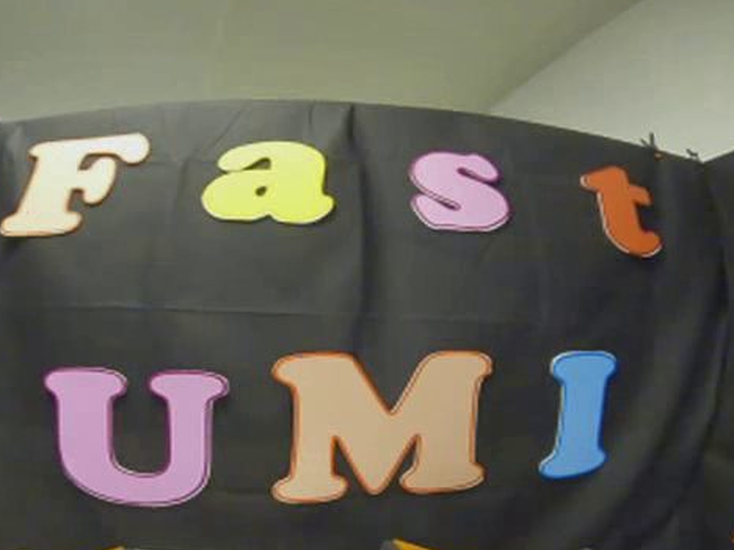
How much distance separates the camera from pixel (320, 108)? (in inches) Its depth is about 35.0 in.
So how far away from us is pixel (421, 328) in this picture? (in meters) About 0.780 m.
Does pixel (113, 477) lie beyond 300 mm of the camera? yes
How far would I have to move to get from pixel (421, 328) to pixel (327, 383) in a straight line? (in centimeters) I get 17.8 cm.
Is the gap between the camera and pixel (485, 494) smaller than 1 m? yes
